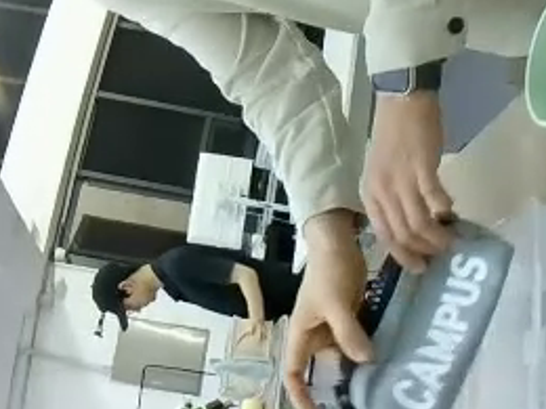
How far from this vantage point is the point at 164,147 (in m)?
6.23

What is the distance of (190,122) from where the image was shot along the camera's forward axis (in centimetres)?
622.1

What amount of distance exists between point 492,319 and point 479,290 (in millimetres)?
52

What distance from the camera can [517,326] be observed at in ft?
2.05

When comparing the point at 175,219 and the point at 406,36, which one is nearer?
the point at 406,36

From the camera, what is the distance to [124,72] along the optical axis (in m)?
6.05

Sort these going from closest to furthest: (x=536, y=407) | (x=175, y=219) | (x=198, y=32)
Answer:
1. (x=536, y=407)
2. (x=198, y=32)
3. (x=175, y=219)

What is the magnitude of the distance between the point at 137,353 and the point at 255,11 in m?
4.96

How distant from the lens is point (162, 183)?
247.34 inches

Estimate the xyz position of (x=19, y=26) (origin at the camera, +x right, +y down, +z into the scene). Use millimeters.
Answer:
(-1840, -1258, 5167)

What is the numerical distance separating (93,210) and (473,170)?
5.56 m

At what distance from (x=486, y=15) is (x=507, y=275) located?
314 mm

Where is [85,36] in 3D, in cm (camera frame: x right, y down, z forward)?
(-143.0, -124.3, 550.7)

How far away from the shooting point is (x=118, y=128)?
6.15 m

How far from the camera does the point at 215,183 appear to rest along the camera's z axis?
18.270ft

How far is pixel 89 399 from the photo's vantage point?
5349 mm

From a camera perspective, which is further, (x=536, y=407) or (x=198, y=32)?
(x=198, y=32)

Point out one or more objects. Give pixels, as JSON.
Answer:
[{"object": "pouch", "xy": [433, 330]}]
